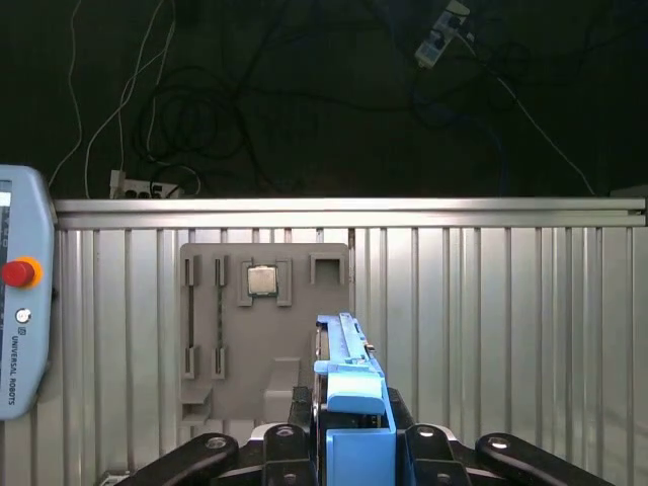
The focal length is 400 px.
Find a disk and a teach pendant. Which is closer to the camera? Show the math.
Disk: at (348, 391), depth ≈ 12.8 cm
Teach pendant: at (20, 305), depth ≈ 45.8 cm
Comparison: 12.8 < 45.8
Answer: disk
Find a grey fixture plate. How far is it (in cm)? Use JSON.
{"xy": [264, 329], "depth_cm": 49.1}
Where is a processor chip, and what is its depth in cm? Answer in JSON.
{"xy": [262, 280], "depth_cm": 47.9}
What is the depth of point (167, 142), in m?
1.323
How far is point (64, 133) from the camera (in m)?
1.319
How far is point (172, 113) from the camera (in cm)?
132.4
